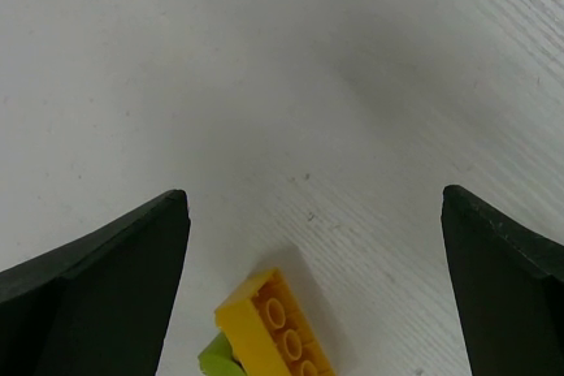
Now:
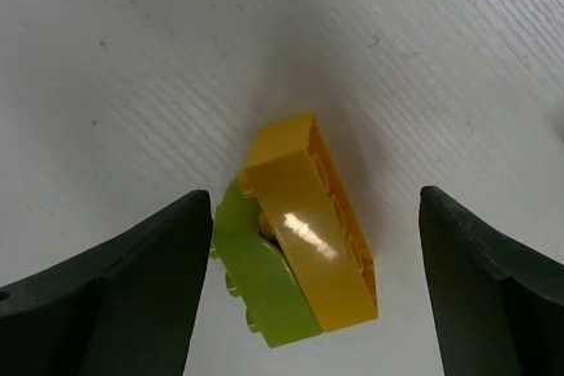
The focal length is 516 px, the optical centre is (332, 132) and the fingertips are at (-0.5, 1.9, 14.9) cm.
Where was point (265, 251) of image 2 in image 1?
[235, 371]
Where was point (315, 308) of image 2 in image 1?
out of view
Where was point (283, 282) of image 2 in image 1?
out of view
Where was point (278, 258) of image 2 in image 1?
out of view
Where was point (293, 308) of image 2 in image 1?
out of view
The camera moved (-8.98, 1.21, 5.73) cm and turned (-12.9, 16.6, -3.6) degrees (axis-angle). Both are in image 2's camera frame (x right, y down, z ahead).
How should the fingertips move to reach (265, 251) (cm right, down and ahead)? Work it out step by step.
Match in image 1: (235, 371)
Lens distortion: small
Without the rotation = (235, 371) rotated by (12.9, -16.6, 3.6) degrees = (68, 246)
Shift in x = 68 - 265 = -197 px
Pixels from centre = 68 - 332 = -264 px
Depth = (focal length * move right - pixels from centre * move ahead) / shift = (516 * (-8.98) - (-264) * 5.73) / (-197) = (-4633.68 - (-1512.72)) / (-197) = -3120.96 / (-197) = 15.8 cm
Right of the camera = (x - centre x) * depth / focal length = (265 - 332) * 15.8 / 516 = -2.1 cm
Down from the camera = (y - centre y) * depth / focal length = (251 - 132) * 15.8 / 516 = 3.6 cm
From the fingertips = (right, down, depth) - fingertips = (-2.1, 3.6, 15.8) - (-0.5, 1.9, 14.9) = (-1.6, 1.7, 0.9) cm
Between the fingers? maybe
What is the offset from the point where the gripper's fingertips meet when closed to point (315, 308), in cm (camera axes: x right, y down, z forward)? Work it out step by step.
Match in image 1: out of view, so can't triangulate
Estimated depth ≈ 16.3 cm
Right of the camera = (x - centre x) * depth / focal length = (315 - 332) * 16.3 / 516 = -0.5 cm
Down from the camera = (y - centre y) * depth / focal length = (308 - 132) * 16.3 / 516 = 5.6 cm
From the fingertips = (right, down, depth) - fingertips = (-0.5, 5.6, 16.3) - (-0.5, 1.9, 14.9) = (0.0, 3.7, 1.4) cm
Between the fingers? no
